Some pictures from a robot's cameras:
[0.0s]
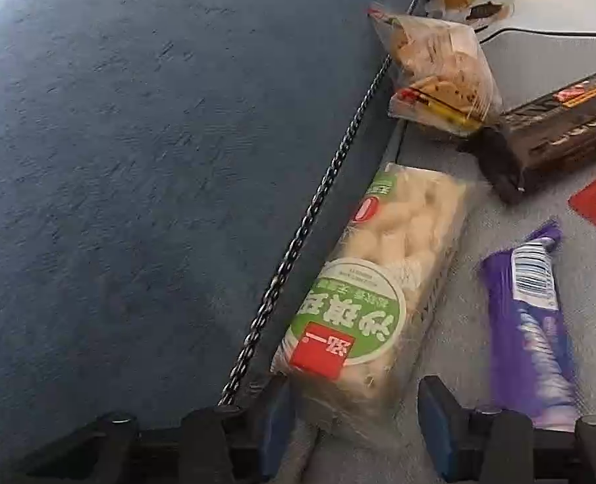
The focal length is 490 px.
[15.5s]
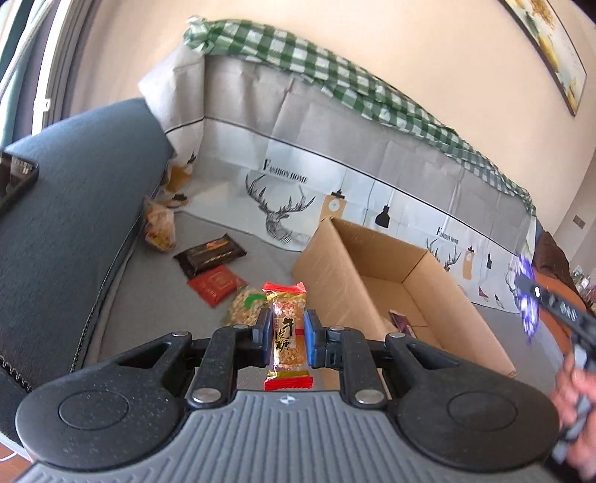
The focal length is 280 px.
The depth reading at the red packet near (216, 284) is 39.5 centimetres.
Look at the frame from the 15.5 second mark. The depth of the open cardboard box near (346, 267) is 36.0 centimetres.
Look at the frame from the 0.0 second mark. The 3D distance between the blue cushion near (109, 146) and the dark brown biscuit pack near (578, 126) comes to 20.3 centimetres.
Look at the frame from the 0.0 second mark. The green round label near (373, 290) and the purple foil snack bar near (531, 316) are 5.4 centimetres apart.
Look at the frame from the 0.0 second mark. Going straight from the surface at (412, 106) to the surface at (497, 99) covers 5.1 centimetres.
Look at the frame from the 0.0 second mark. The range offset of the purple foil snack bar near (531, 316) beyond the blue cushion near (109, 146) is 2.8 centimetres.
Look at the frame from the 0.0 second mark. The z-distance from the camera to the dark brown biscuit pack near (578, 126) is 20.4 centimetres.
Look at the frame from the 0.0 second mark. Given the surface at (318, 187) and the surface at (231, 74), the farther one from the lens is the surface at (318, 187).
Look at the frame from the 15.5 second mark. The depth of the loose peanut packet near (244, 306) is 36.4 centimetres.
